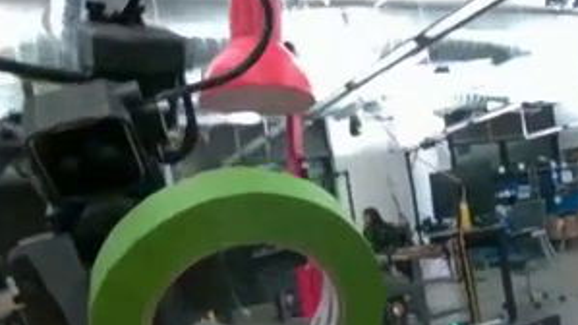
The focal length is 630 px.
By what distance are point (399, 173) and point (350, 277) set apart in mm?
5202

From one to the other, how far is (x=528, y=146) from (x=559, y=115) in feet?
1.249

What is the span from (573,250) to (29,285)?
5.585 metres

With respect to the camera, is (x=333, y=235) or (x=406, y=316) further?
(x=406, y=316)

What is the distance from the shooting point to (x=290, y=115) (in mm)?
715

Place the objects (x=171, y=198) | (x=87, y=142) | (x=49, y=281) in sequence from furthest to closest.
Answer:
(x=87, y=142) → (x=49, y=281) → (x=171, y=198)

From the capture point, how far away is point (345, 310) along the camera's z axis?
0.871 ft

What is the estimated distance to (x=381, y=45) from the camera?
469.9cm

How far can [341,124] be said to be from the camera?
216.11 inches

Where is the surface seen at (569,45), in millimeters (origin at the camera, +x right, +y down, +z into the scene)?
(2407, -1025, 5174)

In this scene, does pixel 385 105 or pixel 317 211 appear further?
pixel 385 105

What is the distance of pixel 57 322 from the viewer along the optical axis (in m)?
0.312

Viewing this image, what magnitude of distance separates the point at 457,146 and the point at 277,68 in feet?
15.998

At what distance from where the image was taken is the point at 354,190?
5.432 m

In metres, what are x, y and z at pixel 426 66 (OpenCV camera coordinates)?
(1.197, -0.827, 5.410)

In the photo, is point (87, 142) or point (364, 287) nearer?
point (364, 287)

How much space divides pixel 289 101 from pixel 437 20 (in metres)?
3.983

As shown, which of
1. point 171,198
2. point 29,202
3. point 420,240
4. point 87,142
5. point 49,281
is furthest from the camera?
point 420,240

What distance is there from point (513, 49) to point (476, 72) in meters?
0.369

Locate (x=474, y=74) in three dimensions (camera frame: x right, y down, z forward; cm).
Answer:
(160.8, -76.7, 533.1)

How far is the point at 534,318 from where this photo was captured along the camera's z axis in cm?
422.4

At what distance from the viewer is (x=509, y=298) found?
446.4 cm

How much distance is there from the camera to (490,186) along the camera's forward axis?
15.000ft
